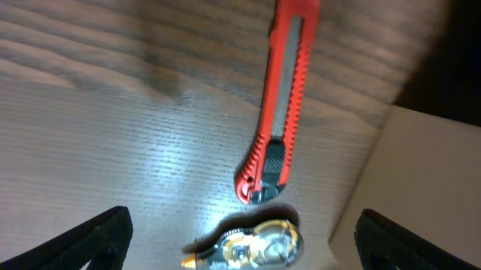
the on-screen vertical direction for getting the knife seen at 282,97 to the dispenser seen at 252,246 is down
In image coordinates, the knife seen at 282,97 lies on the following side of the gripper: right.
